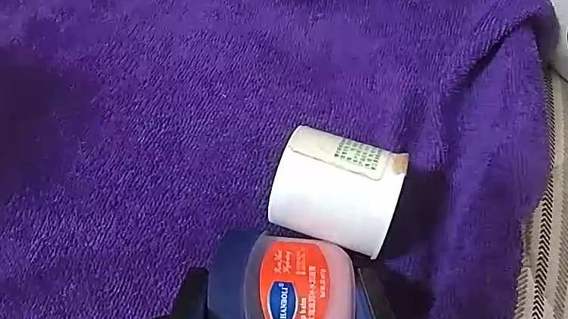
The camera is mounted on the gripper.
the white roll width estimate ... 3.1 cm
true distance the white roll at 338,189 to the blue lid at 228,271 ... 3.3 cm
